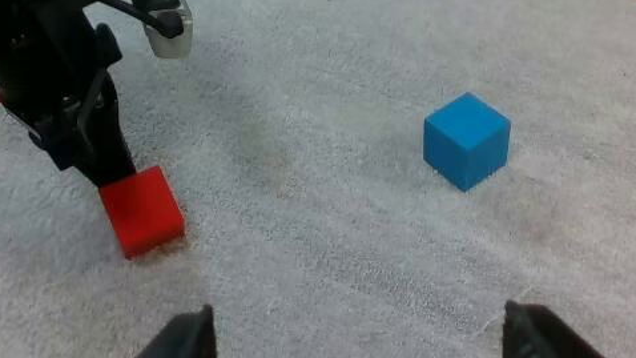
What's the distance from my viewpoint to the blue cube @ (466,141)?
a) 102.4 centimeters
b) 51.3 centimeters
b) 51.3 centimeters
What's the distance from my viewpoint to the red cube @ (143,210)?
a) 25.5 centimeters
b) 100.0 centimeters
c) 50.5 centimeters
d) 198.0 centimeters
c) 50.5 centimeters
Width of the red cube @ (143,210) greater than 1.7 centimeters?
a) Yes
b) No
a) Yes
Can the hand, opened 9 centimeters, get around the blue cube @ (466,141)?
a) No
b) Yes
b) Yes
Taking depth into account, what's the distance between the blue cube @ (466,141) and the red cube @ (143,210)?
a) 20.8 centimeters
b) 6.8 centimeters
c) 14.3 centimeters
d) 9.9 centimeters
a) 20.8 centimeters
